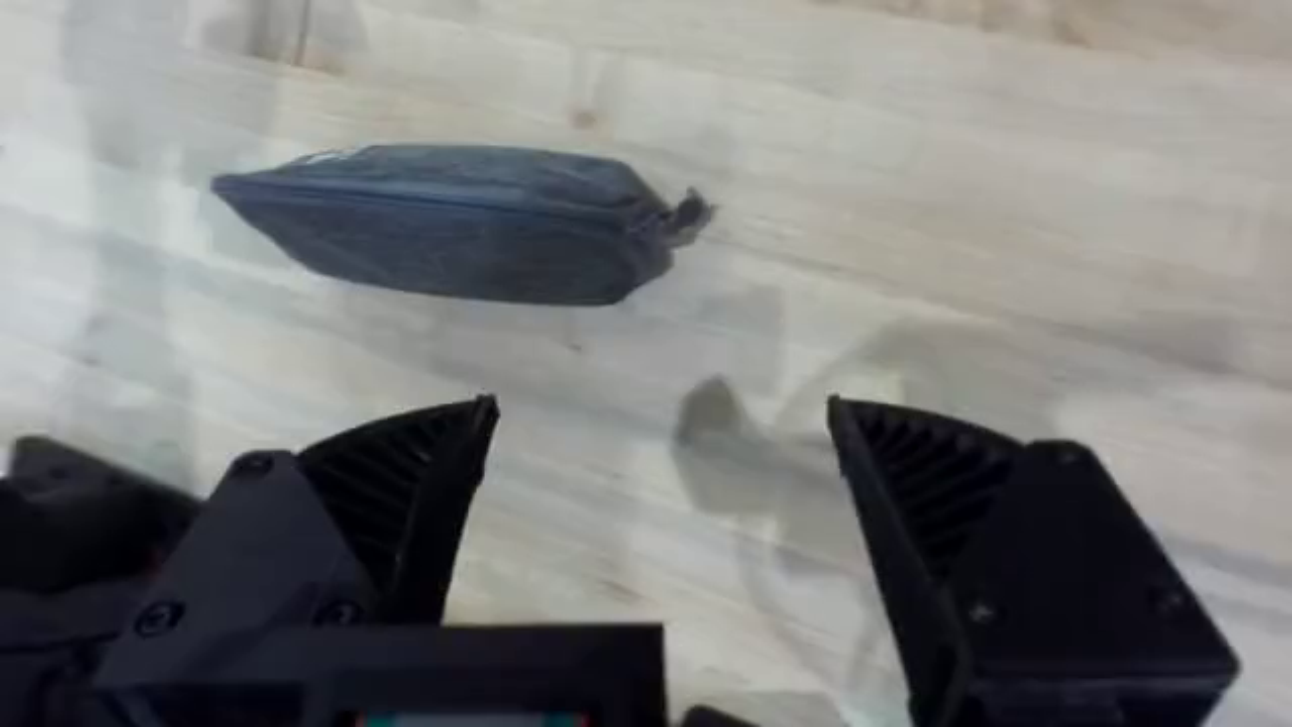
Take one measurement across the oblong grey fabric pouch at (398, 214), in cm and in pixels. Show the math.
True size ≈ 23.9 cm
Edges: (223, 198), (690, 241)
Size in the image = √((690 - 223)² + (241 - 198)²) = 469 px
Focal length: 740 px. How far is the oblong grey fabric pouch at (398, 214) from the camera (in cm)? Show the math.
Distance = focal length · true size / size in the image = 740 · 23.9 / 469 = 37.7 cm
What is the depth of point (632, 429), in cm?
42.0
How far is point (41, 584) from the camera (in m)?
0.435
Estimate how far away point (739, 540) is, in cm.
40.6
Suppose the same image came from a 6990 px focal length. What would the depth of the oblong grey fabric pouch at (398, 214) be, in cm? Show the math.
Distance = focal length · true size / size in the image = 6990 · 23.9 / 469 = 356.2 cm
